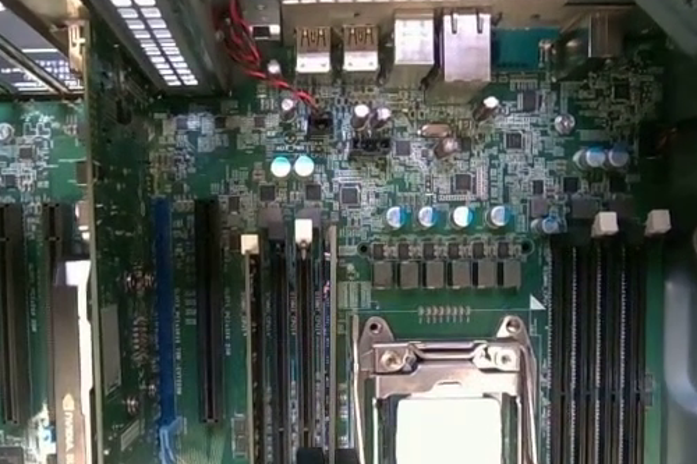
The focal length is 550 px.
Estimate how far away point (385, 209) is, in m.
0.22
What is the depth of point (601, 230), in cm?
20.5
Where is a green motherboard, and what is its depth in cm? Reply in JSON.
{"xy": [177, 187], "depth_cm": 22.5}
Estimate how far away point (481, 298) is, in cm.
22.4
